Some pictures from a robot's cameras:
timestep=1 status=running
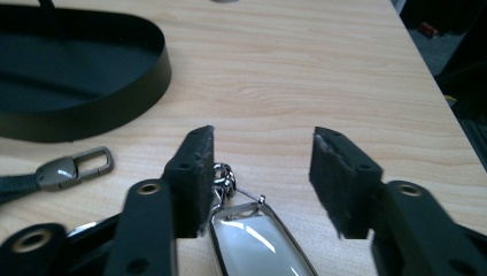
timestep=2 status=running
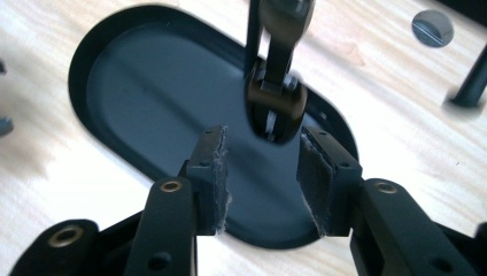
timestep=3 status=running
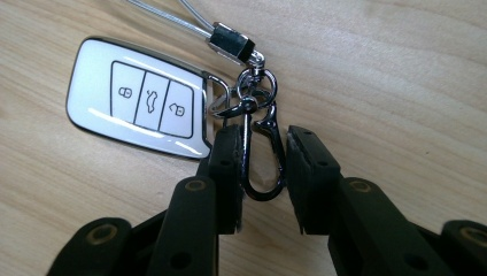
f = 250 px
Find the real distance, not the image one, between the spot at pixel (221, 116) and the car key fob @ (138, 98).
It comes to 3.9 cm.
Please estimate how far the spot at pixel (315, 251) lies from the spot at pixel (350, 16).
Approximately 10.5 cm.
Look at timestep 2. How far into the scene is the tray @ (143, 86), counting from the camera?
26.3 cm.
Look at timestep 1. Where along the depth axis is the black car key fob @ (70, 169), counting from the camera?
15.8 cm.
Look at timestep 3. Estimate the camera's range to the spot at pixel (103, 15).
11.2 cm or so.
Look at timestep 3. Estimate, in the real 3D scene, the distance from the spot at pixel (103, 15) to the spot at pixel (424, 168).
The distance is about 15.8 cm.
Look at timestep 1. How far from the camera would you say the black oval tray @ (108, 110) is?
It's 17.7 cm away.
